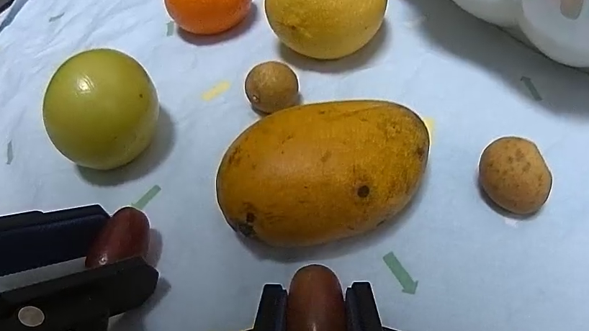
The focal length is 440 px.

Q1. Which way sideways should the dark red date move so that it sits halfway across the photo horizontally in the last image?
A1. Right

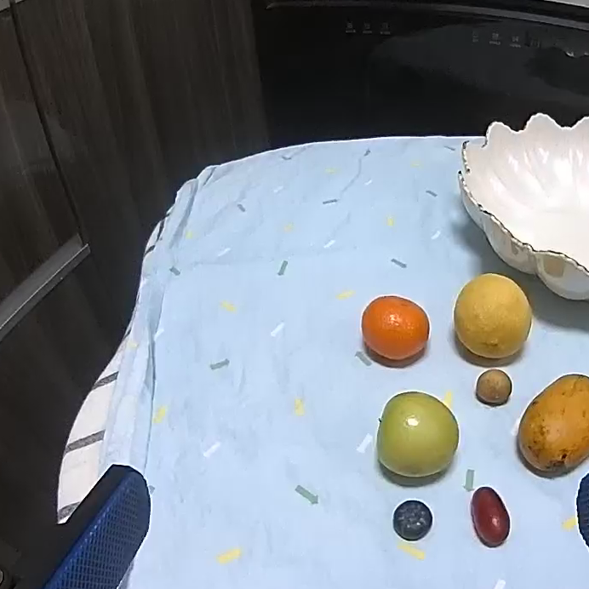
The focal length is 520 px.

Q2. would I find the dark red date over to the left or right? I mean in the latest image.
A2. Right

